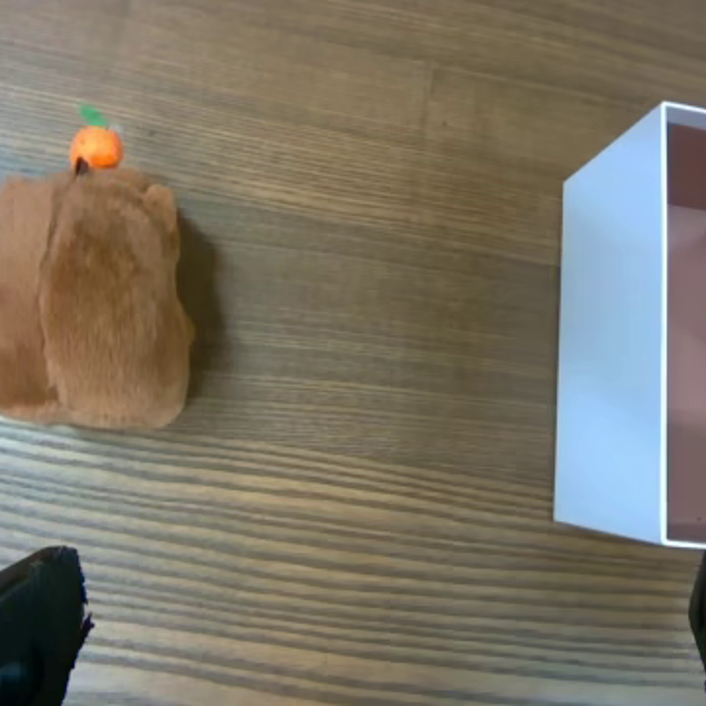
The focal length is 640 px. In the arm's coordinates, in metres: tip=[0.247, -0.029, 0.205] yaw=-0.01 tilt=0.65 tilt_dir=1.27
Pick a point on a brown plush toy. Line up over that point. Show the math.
Brown plush toy: at (81, 304)
Where the gripper would land: (291, 494)
Error right in the image ≈ -0.080 m
Error up in the image ≈ 0.069 m
Image right, in the arm's axes = (cos(yaw), sin(yaw)) = (cos(-0.01), sin(-0.01)) = (1.000, -0.010)
Image up, in the arm's axes = (-sin(yaw), cos(yaw)) = (0.010, 1.000)
Move = error right × image right + error up × image up = -0.080 × (1.000, -0.010) + 0.069 × (0.010, 1.000) = (-0.079, 0.070) m
New position = tip + move = (0.247, -0.029) + (-0.079, 0.070) = (0.168, 0.041) m
Distance to move = √((-0.079)² + 0.070²) = 0.106 m
Lined up before the move (within 0.02 m)? 0.106 ≥ 0.02, so no
